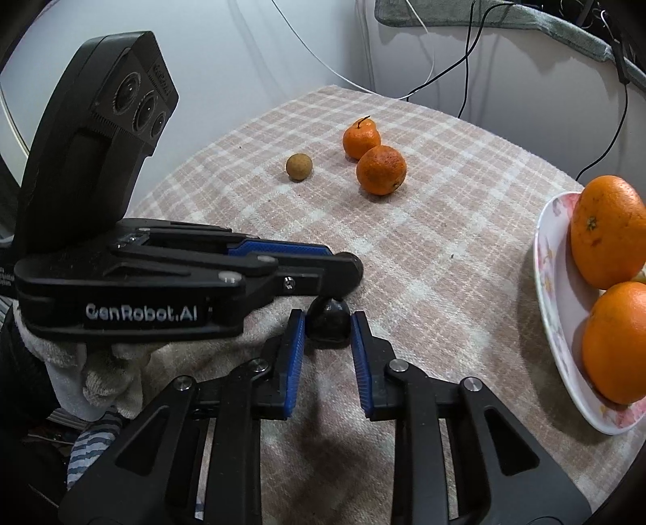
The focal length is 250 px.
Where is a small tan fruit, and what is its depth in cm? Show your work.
Position in the image: (299, 164)
Endpoints: (289, 176), (308, 156)
Size in the image = sqrt((308 - 289)^2 + (176 - 156)^2) = 28 px
Actual size ≈ 2.5 cm
Depth = focal length * actual size / size in the image = 250 * 2.5 / 28 = 22.3 cm
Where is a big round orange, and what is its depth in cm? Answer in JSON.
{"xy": [382, 166], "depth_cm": 16.7}
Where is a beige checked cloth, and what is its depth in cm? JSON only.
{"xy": [443, 248], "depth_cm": 15.3}
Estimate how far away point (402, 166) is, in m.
0.171
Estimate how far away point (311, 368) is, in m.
0.123
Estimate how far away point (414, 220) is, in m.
0.171
